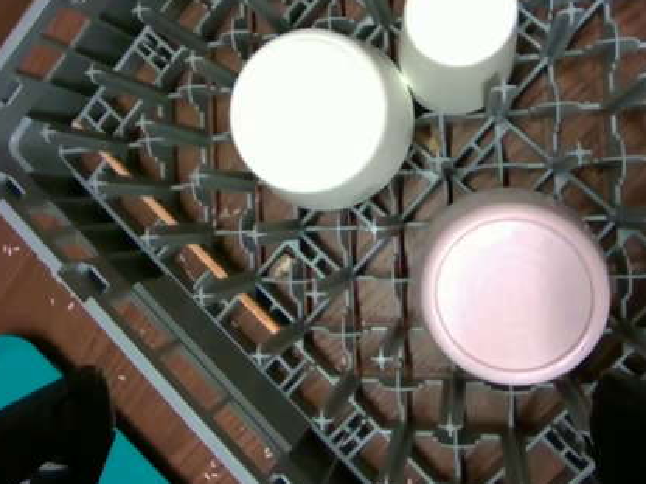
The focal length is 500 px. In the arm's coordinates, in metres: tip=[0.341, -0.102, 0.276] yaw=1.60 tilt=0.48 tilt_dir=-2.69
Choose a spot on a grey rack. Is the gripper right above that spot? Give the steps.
Grey rack: pixel (351, 445)
Spot straight below the gripper: (422, 272)
Gap right in the image ≈ -0.058 m
Gap up in the image ≈ -0.142 m
Image right, in the arm's axes = (cos(yaw), sin(yaw)) = (cos(1.60), sin(1.60)) = (-0.029, 1.000)
Image up, in the arm's axes = (-sin(yaw), cos(yaw)) = (-1.000, -0.029)
Move = gap right × image right + gap up × image up = -0.058 × (-0.029, 1.000) + (-0.142) × (-1.000, -0.029) = (0.144, -0.054) m
Target = tip + move = (0.341, -0.102) + (0.144, -0.054) = (0.485, -0.156) m
Length of the move = √(0.144² + (-0.054)²) = 0.154 m
Lined up (within 0.02 m)? 0.154 ≥ 0.02, so no
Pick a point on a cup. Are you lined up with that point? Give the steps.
Cup: pixel (320, 103)
Spot straight below the gripper: (422, 272)
Gap right in the image ≈ -0.060 m
Gap up in the image ≈ 0.098 m
Image right, in the arm's axes = (cos(yaw), sin(yaw)) = (cos(1.60), sin(1.60)) = (-0.029, 1.000)
Image up, in the arm's axes = (-sin(yaw), cos(yaw)) = (-1.000, -0.029)
Move = gap right × image right + gap up × image up = -0.060 × (-0.029, 1.000) + 0.098 × (-1.000, -0.029) = (-0.096, -0.063) m
Target = tip + move = (0.341, -0.102) + (-0.096, -0.063) = (0.245, -0.165) m
Length of the move = √((-0.096)² + (-0.063)²) = 0.115 m
Lined up (within 0.02 m)? 0.115 ≥ 0.02, so no
